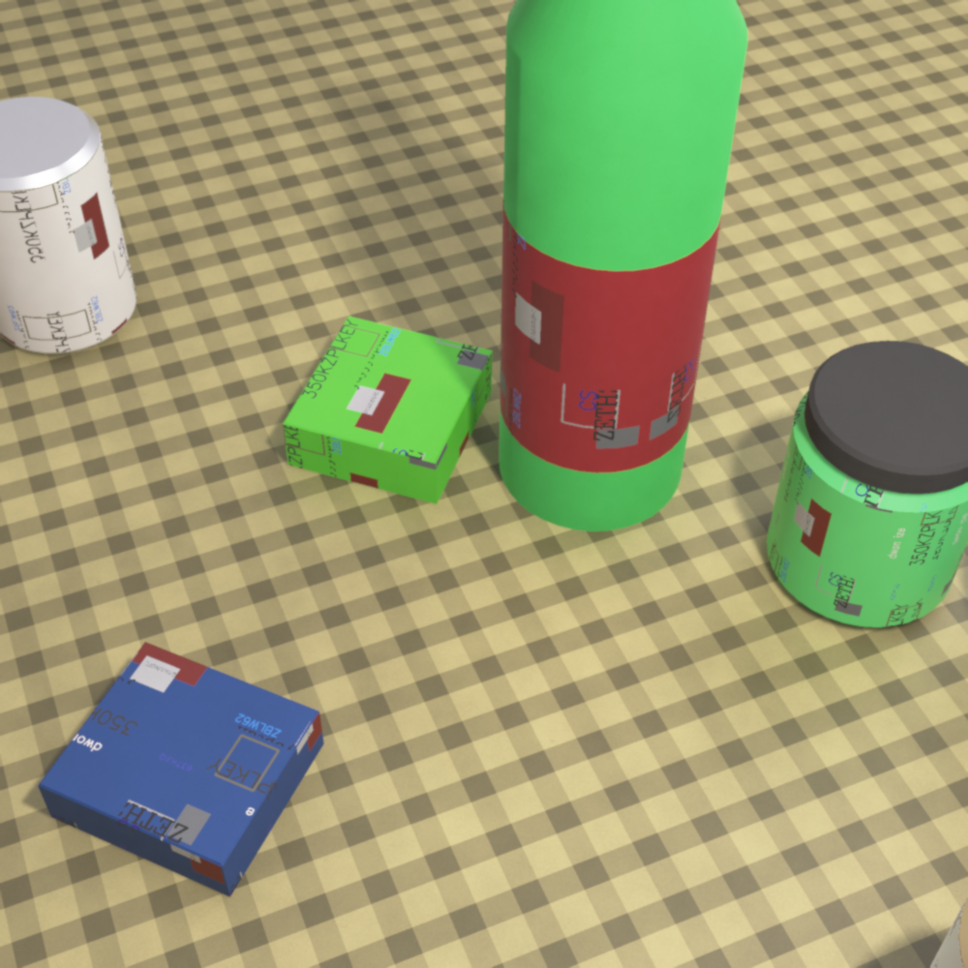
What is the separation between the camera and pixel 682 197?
1.810ft

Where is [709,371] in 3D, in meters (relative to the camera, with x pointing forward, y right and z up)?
(0.757, 0.115, 0.058)

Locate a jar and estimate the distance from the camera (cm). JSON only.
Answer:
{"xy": [875, 485], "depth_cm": 58.4}

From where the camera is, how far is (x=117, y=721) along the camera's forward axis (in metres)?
0.585

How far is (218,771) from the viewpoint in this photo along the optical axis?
0.570 meters

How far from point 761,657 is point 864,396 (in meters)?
0.121

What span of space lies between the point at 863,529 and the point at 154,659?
0.960 ft

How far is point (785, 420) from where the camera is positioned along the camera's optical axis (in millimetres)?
734

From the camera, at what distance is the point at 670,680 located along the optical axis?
0.630 meters

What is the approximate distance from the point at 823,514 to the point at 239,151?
1.467 ft

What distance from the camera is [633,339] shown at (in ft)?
1.960

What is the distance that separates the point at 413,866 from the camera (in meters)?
0.572

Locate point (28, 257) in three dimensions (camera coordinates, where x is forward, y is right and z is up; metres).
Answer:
(0.711, -0.218, 0.108)

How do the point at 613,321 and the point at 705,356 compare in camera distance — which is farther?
the point at 705,356

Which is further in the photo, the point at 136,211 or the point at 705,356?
the point at 136,211

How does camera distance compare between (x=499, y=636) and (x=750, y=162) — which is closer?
(x=499, y=636)

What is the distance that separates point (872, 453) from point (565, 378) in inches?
5.03

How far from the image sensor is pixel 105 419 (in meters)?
0.732
